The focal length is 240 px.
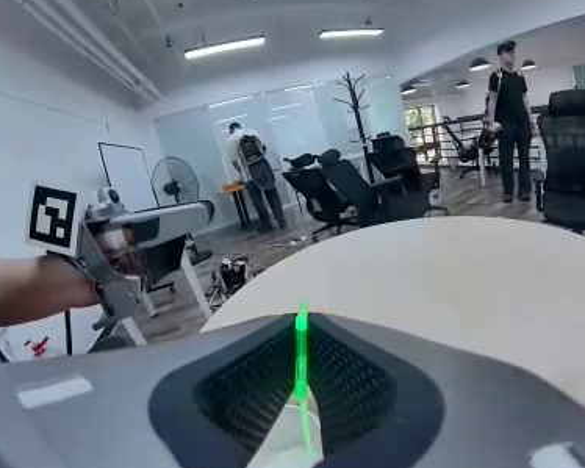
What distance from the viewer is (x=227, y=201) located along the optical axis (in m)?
4.645

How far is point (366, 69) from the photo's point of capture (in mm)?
4311

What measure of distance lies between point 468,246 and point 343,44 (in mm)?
5376

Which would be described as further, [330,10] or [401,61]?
[401,61]

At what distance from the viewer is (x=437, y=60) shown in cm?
331.4

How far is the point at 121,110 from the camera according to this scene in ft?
10.042

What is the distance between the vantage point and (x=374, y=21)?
359.2 cm

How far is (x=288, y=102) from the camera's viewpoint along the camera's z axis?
4.284 metres

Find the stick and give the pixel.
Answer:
(299, 363)

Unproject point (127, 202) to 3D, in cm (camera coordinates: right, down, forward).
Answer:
(-192.1, -31.3, 246.0)

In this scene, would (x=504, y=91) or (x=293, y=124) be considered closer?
(x=504, y=91)

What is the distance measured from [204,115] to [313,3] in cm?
282.6

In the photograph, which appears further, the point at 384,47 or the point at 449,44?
the point at 384,47

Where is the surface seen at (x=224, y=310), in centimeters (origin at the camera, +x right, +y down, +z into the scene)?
(-17.9, 20.4, 61.7)

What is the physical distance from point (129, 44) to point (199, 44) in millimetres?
1264

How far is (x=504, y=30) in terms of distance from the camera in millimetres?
1920

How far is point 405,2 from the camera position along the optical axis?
3027 millimetres

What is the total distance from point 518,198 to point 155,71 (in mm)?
6124
